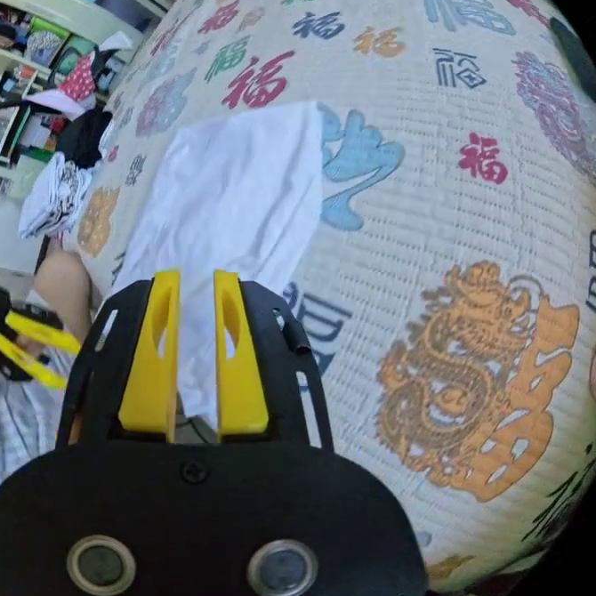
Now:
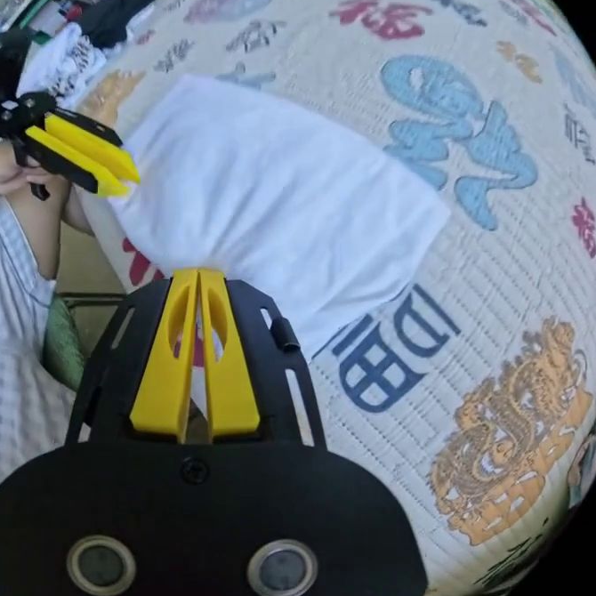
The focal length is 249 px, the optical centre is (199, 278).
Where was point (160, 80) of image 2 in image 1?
[131, 193]
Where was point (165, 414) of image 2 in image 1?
moved
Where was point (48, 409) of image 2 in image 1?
hidden
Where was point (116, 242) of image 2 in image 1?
hidden
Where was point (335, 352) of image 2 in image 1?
hidden
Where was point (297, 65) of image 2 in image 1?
[208, 160]
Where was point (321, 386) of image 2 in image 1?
hidden
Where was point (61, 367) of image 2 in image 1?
hidden
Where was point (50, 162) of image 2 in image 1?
moved
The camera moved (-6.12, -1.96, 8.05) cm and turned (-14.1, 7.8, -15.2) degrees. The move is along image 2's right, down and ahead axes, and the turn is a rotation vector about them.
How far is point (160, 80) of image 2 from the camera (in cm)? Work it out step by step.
Same point in image 1: (131, 193)
Lens distortion: too large to triangulate
Depth by eye: about 24.6 cm
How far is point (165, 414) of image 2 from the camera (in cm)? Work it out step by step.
Same point in image 1: it moved, so can't triangulate
Depth by eye: about 6.0 cm
